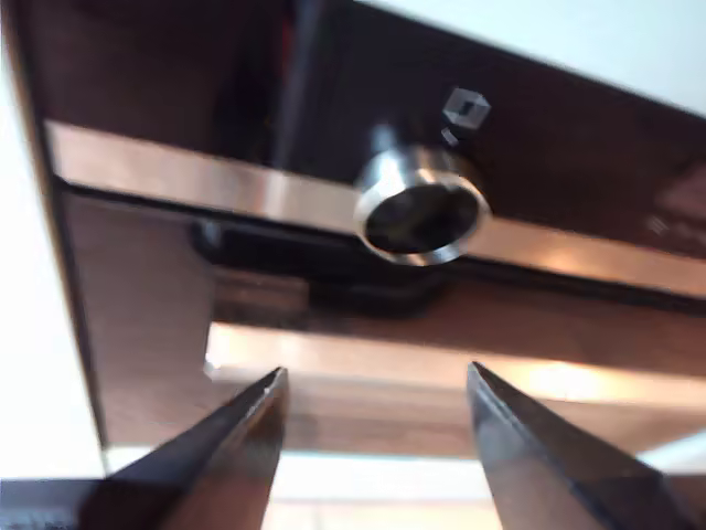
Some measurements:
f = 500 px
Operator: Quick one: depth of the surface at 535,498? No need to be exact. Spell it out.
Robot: Nine centimetres.
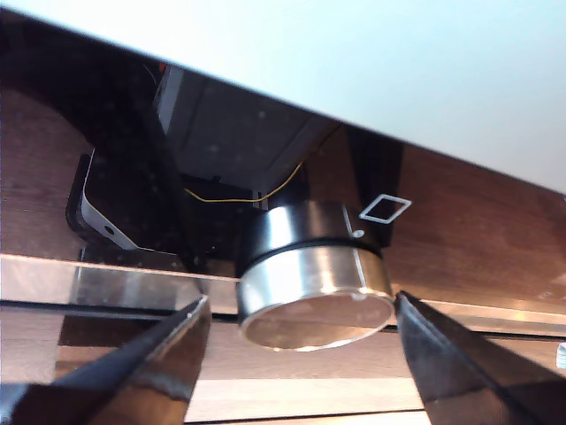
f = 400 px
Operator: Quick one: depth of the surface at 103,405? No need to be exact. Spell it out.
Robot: Seven centimetres.
